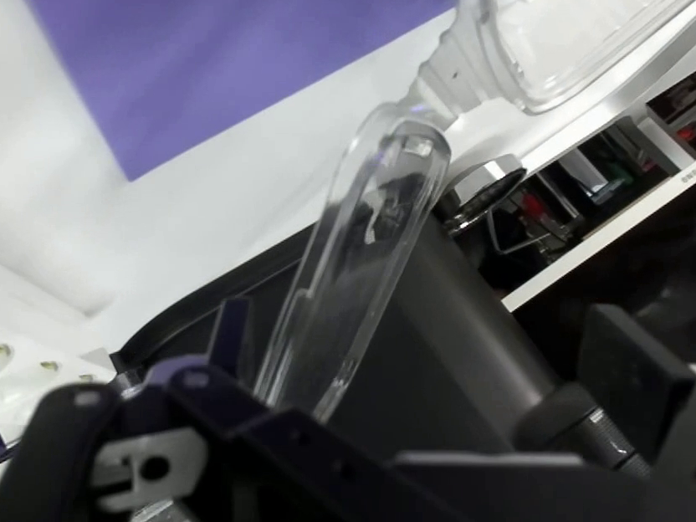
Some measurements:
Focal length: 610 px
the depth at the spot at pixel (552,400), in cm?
41.5 centimeters
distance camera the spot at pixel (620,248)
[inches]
25.6 inches
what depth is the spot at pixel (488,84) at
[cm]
24.5 centimeters
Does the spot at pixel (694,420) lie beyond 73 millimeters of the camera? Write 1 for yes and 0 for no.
1
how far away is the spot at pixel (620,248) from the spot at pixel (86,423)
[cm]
64.0 centimeters
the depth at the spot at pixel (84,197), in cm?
23.3 centimeters
